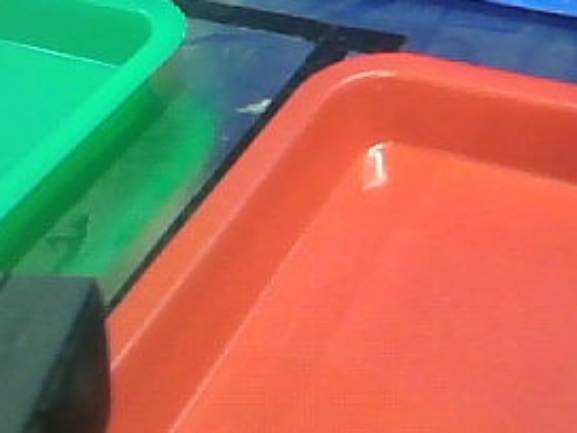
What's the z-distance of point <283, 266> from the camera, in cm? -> about 37.2 cm
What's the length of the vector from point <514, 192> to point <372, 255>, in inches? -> about 2.3 in
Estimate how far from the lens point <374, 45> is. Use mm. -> about 463 mm
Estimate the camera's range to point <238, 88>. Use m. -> about 0.455 m
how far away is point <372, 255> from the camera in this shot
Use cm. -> about 36.9 cm
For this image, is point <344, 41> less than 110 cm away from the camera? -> yes
